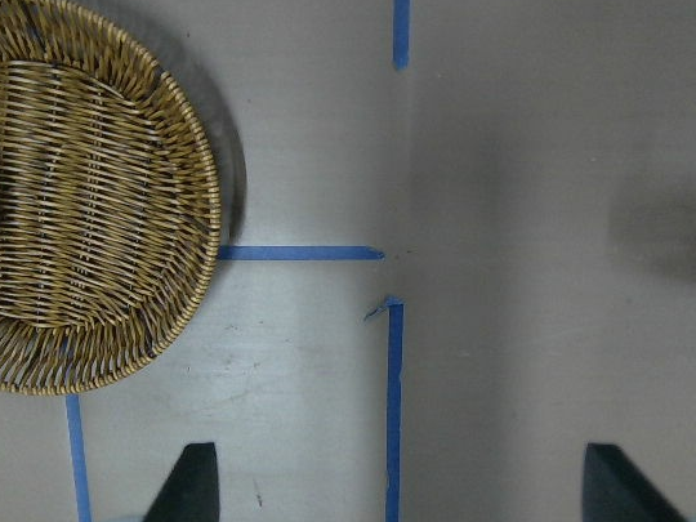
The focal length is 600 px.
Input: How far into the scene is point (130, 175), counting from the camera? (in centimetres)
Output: about 39.4 cm
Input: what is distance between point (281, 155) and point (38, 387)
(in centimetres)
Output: about 22.5 cm
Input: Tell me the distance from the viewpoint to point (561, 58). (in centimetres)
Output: about 38.4 cm
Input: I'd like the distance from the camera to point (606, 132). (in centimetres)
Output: about 39.3 cm
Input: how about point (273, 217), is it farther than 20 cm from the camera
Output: yep
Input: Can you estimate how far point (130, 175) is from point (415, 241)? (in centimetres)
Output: about 19.6 cm
